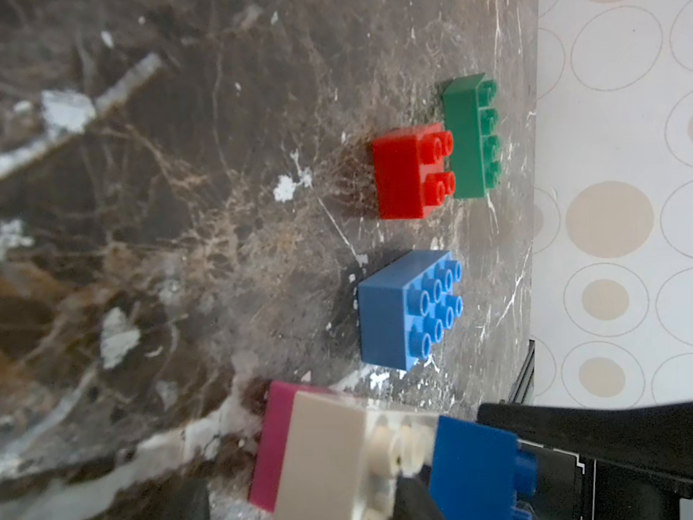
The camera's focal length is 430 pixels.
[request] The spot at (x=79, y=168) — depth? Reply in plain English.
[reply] Roughly 7.1 cm.
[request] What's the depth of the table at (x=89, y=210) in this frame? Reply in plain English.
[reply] That's 7.3 cm.
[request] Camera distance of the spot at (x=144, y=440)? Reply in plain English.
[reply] 8.5 cm from the camera.
